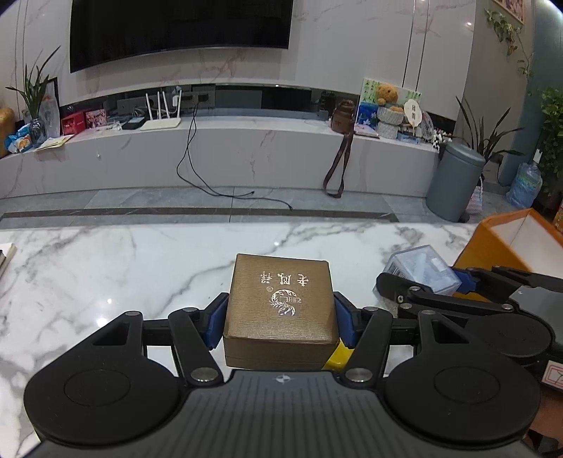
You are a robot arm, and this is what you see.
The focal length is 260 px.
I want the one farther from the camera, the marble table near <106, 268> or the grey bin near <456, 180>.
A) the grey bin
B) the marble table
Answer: A) the grey bin
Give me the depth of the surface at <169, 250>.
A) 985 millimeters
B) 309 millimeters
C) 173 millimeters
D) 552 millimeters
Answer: B) 309 millimeters
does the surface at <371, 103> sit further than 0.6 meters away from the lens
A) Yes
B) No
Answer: A) Yes
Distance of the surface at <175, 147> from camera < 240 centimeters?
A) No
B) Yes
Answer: B) Yes
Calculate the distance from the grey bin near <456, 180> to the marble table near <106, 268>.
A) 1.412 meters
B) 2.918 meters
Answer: A) 1.412 meters
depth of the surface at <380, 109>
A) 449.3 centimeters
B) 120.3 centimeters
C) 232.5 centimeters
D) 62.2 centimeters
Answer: B) 120.3 centimeters
